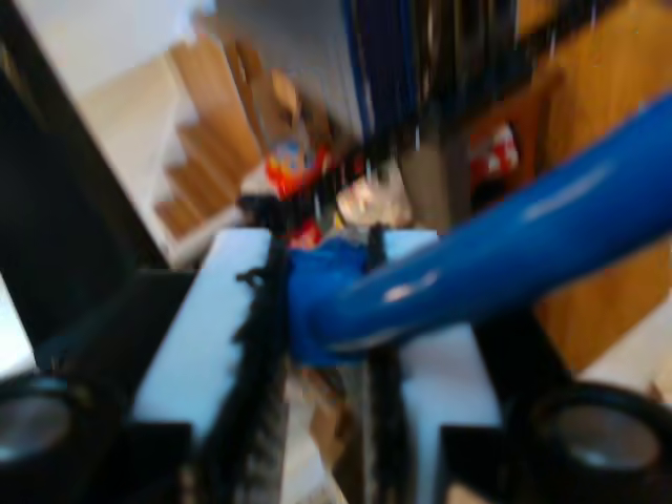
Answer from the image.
### Depth to point (151, 108), please.
2.1 meters

### Please tell me the depth of point (194, 124) as seen from the camera.
2.1 meters

### From this vantage point, how far off is point (170, 122)?
2.1 meters

### Estimate the distance between the camera and point (206, 142).
2.1 meters

